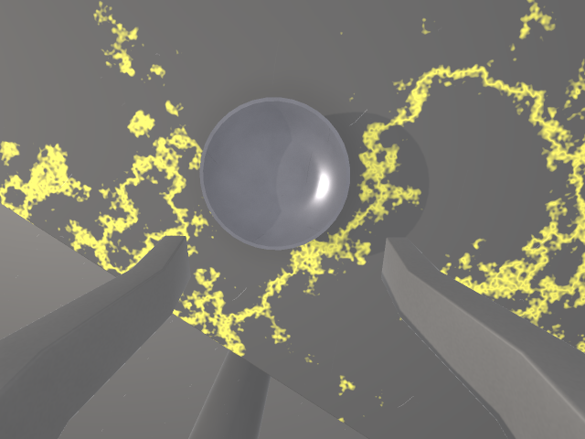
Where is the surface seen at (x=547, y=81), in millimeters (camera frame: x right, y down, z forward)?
(213, -115, 277)

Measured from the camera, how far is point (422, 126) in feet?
0.951

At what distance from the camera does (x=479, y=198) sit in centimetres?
29.7

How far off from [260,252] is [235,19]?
20.8 cm

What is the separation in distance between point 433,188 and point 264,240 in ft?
0.521

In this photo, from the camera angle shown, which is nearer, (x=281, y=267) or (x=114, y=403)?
(x=281, y=267)

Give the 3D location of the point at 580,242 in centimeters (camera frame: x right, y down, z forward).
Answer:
(25.9, 2.1, 29.8)

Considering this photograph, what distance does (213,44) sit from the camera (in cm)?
29.0

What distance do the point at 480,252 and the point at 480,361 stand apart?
27.0cm

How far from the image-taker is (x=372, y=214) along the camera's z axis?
306 mm

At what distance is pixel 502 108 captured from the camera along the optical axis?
283 mm

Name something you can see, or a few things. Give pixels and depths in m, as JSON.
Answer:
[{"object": "bowl", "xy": [274, 173], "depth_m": 0.302}]

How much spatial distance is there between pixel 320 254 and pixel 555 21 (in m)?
0.274

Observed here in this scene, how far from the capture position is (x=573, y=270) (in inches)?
11.91

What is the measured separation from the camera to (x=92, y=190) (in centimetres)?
32.0

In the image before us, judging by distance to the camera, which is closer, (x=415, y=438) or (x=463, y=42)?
(x=463, y=42)

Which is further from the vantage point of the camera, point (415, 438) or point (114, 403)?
point (114, 403)

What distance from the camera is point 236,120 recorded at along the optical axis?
276mm
